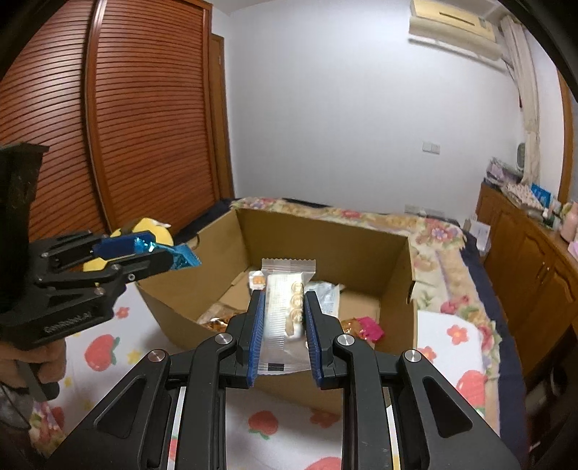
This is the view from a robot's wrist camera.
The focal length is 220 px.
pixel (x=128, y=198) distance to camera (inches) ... 28
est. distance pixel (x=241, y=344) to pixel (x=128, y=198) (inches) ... 36
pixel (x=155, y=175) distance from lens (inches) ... 33
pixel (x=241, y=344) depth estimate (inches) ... 3
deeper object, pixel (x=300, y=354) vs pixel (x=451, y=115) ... pixel (x=451, y=115)
